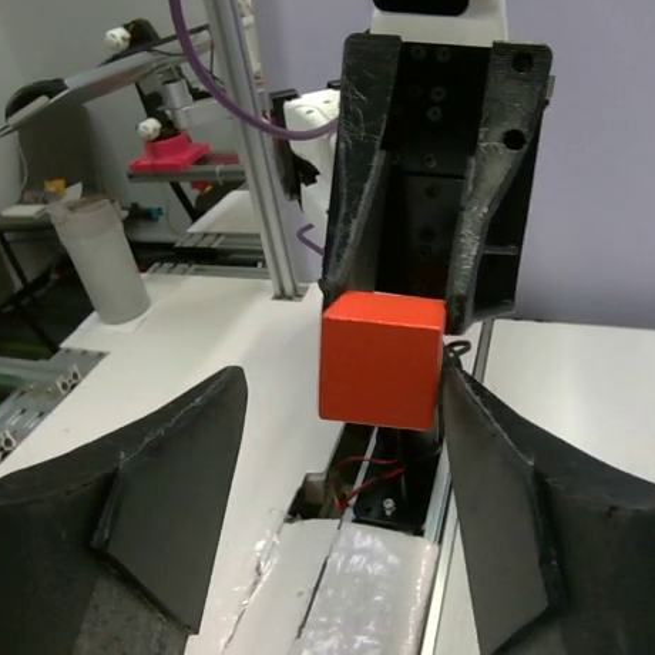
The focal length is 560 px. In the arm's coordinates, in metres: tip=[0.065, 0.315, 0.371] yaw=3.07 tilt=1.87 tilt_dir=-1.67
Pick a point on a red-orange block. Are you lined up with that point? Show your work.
Red-orange block: at (382, 341)
Spot straight below the gripper: (342, 380)
Offset right in the image ≈ 0.011 m
Offset up in the image ≈ -0.004 m
Image right, in the arm's axes = (cos(yaw), sin(yaw)) = (cos(3.07), sin(3.07)) = (-0.997, 0.072)
Image up, in the arm's axes = (-sin(yaw), cos(yaw)) = (-0.072, -0.997)
Move = offset right × image right + offset up × image up = 0.011 × (-0.997, 0.072) + (-0.004) × (-0.072, -0.997) = (-0.011, 0.005) m
Goal = tip + move = (0.065, 0.315) + (-0.011, 0.005) = (0.054, 0.320) m
Length of the move = √((-0.011)² + 0.005²) = 0.012 m
Lined up (within 0.02 m)? 0.012 < 0.02, so yes
